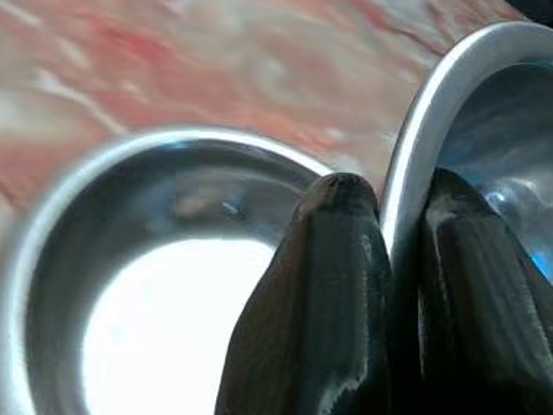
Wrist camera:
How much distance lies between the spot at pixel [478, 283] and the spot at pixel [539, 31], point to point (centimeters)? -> 8.5
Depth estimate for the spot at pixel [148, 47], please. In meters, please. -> 0.340
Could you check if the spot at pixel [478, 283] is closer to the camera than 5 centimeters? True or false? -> False.
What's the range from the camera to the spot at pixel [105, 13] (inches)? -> 13.4
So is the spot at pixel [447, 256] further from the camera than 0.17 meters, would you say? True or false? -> False.
